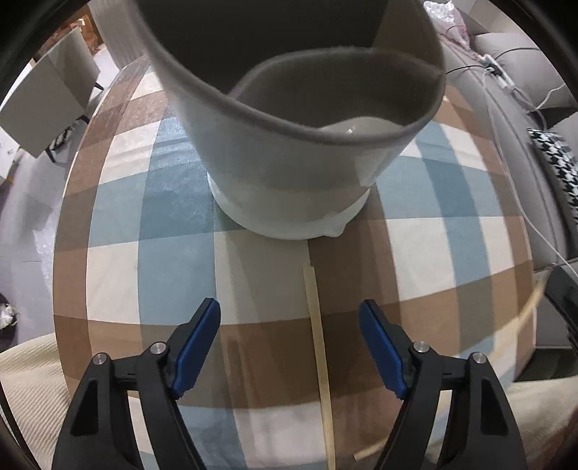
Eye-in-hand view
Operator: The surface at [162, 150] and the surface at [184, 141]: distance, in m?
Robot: About 0.022 metres, straight-line.
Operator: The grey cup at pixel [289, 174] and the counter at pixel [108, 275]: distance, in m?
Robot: About 0.165 metres, straight-line.
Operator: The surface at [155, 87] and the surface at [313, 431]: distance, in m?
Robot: About 0.377 metres, straight-line.
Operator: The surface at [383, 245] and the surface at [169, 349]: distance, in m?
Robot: About 0.148 metres, straight-line.
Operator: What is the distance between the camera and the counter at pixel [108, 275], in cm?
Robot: Its depth is about 13.4 centimetres.
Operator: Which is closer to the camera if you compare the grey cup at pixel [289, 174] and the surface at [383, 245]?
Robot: The grey cup at pixel [289, 174] is nearer.
